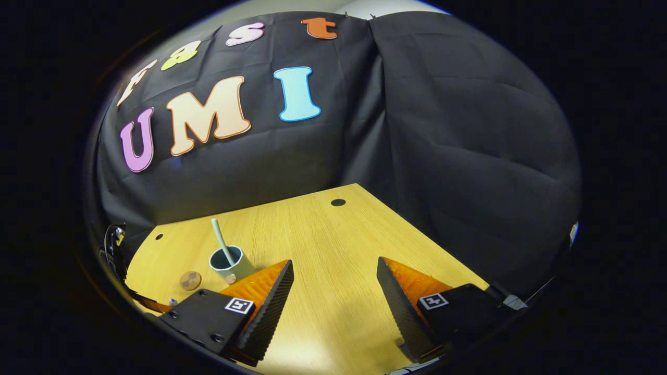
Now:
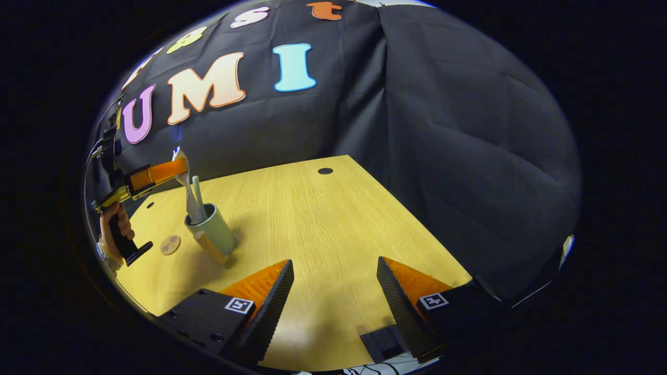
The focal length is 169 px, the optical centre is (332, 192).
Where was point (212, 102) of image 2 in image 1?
[217, 133]
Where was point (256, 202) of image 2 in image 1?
[275, 239]
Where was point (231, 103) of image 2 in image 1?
[236, 135]
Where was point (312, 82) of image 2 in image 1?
[317, 110]
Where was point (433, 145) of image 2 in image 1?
[438, 166]
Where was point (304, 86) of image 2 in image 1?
[309, 115]
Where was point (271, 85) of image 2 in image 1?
[276, 115]
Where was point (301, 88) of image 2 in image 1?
[306, 117]
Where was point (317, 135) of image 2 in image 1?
[325, 165]
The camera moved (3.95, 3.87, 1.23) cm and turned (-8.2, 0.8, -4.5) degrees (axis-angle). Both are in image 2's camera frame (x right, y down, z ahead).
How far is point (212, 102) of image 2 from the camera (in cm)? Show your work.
Same point in image 1: (217, 133)
Lens distortion: too large to triangulate
Estimated depth ≈ 43.8 cm
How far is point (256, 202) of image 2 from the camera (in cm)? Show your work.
Same point in image 1: (275, 239)
Lens distortion: too large to triangulate
Estimated depth ≈ 44.3 cm
